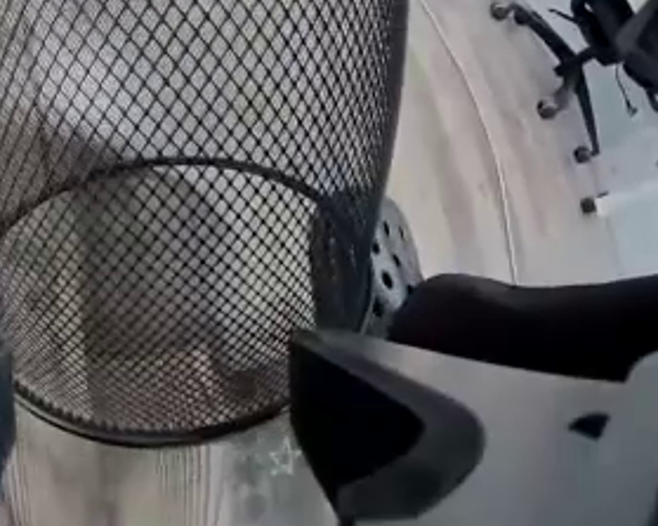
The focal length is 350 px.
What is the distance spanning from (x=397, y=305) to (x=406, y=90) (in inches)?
15.75

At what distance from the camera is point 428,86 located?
64.6cm

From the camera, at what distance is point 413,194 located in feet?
1.76

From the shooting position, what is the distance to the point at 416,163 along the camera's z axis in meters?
0.56

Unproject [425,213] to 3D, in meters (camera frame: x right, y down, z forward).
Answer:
(0.138, -0.066, 0.549)

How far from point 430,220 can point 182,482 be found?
44.5 centimetres

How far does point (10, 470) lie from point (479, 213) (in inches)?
28.22

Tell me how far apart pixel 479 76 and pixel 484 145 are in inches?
9.16

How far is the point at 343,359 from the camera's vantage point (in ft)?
0.28

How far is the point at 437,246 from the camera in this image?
55.5 centimetres

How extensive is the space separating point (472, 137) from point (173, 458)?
2.353 feet

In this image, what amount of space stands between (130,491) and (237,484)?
0.308 feet

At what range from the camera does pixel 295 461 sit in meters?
0.36

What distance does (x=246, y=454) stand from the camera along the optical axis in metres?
0.32

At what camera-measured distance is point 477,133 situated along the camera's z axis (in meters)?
0.74

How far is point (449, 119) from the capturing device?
0.67 meters

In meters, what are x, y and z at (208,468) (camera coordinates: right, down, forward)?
(-0.085, 0.180, 0.294)

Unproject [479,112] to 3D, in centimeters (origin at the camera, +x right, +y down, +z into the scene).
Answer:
(34.4, -29.9, 78.3)
